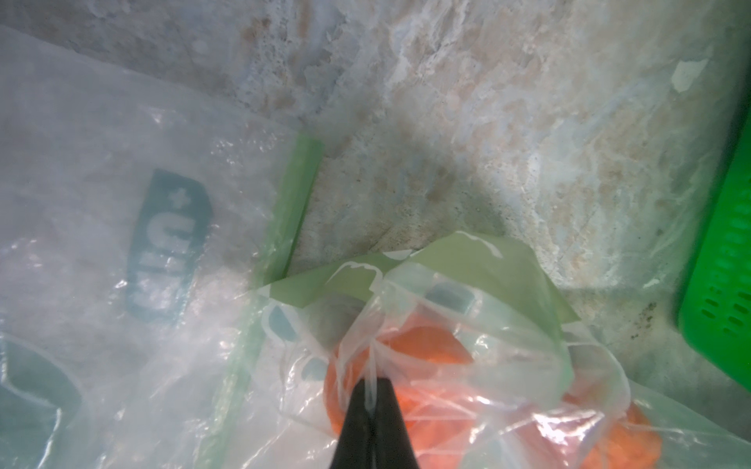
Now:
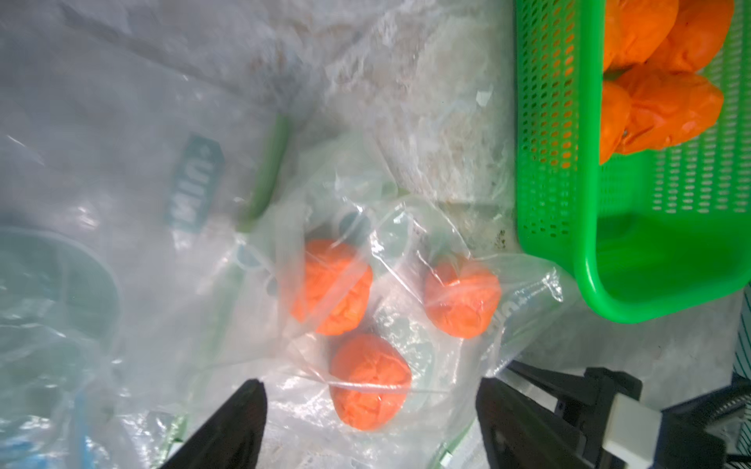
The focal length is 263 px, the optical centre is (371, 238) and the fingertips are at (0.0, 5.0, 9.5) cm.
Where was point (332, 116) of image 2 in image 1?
[397, 125]
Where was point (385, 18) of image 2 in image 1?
out of view
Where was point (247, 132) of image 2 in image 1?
[246, 163]
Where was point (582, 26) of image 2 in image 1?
out of view
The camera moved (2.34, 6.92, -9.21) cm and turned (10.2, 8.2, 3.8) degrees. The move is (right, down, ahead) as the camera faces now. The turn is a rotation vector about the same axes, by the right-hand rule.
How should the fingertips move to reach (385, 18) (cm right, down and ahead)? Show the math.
Same point in image 1: out of view, so can't triangulate
Depth ~ 22.4 cm
Right of the camera ~ 1.2 cm
Down from the camera ~ -17.6 cm
From the fingertips = (right, down, depth) - fingertips = (1.2, -17.6, 22.4) - (0.0, 5.0, 9.5) = (1.2, -22.6, 12.9) cm
Between the fingers? no
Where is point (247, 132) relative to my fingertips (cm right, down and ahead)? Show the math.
Same point in image 1: (246, 163)
Lens distortion: small
With the camera's turn undone = (246, 163) rotated by (-10.2, -8.2, -3.8) degrees = (198, 218)
Parallax in y = 218 - 132 = 86 px
Pixels from centre = 218 - 238 = -20 px
Depth = (focal length * move down - pixels from centre * move ahead) / parallax = (263 * 6.92 - (-20) * (-9.21)) / 86 = (1819.96 - 184.2) / 86 = 1635.76 / 86 = 19.0 cm
Right of the camera ~ -9.0 cm
Down from the camera ~ -7.3 cm
From the fingertips = (right, down, depth) - fingertips = (-9.0, -7.3, 19.0) - (0.0, 5.0, 9.5) = (-9.0, -12.3, 9.5) cm
Between the fingers? no
